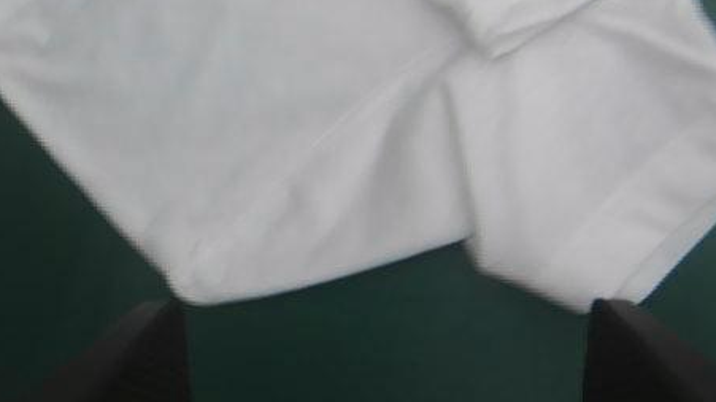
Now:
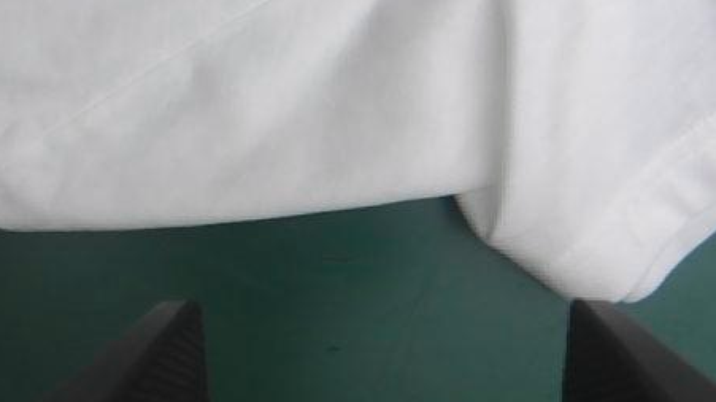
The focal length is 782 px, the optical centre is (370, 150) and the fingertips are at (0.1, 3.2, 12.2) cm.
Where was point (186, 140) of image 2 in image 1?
[290, 235]
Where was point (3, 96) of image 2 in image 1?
[190, 226]
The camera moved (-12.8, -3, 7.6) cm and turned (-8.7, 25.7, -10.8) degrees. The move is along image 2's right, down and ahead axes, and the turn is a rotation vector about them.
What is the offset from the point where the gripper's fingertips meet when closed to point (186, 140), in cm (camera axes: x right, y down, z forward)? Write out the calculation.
Same point in image 1: (290, 235)
Lens distortion: small
With the camera's turn undone = (290, 235) rotated by (8.7, -25.7, 10.8) degrees = (-113, 62)
Shift in x = -113 - 186 = -299 px
Pixels from centre = -113 - 370 = -483 px
Depth = (focal length * move right - pixels from centre * move ahead) / shift = (782 * (-12.8) - (-483) * 7.6) / (-299) = (-10009.6 - (-3670.8)) / (-299) = -6338.8 / (-299) = 21.2 cm
Right of the camera = (x - centre x) * depth / focal length = (186 - 370) * 21.2 / 782 = -5.0 cm
Down from the camera = (y - centre y) * depth / focal length = (140 - 150) * 21.2 / 782 = -0.3 cm
From the fingertips = (right, down, depth) - fingertips = (-5.0, -0.3, 21.2) - (0.1, 3.2, 12.2) = (-5.1, -3.5, 9.0) cm
If I closed now, would that point be between the fingertips? no
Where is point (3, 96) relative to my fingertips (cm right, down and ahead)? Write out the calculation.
Same point in image 1: (190, 226)
Lens distortion: small
With the camera's turn undone = (190, 226) rotated by (8.7, -25.7, 10.8) degrees = (-257, 26)
Shift in x = -257 - 3 = -260 px
Pixels from centre = -257 - 370 = -627 px
Depth = (focal length * move right - pixels from centre * move ahead) / shift = (782 * (-12.8) - (-627) * 7.6) / (-260) = (-10009.6 - (-4765.2)) / (-260) = -5244.4 / (-260) = 20.2 cm
Right of the camera = (x - centre x) * depth / focal length = (3 - 370) * 20.2 / 782 = -9.5 cm
Down from the camera = (y - centre y) * depth / focal length = (96 - 150) * 20.2 / 782 = -1.4 cm
From the fingertips = (right, down, depth) - fingertips = (-9.5, -1.4, 20.2) - (0.1, 3.2, 12.2) = (-9.6, -4.6, 8.0) cm
If I closed now, would that point be between the fingertips? no
